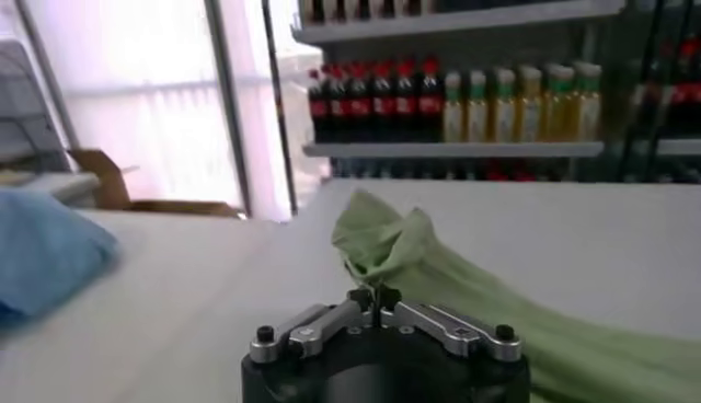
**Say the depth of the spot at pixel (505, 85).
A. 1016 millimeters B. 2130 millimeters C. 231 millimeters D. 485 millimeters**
A.

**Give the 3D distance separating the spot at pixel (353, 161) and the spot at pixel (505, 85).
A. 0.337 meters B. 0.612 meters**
B.

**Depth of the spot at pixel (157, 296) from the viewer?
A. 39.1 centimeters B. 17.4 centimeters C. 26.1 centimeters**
A.

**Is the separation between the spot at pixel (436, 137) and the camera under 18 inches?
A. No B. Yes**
A.

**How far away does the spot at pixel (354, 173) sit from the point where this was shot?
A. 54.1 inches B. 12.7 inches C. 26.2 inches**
A.

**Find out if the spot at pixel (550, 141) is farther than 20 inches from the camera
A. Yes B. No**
A.

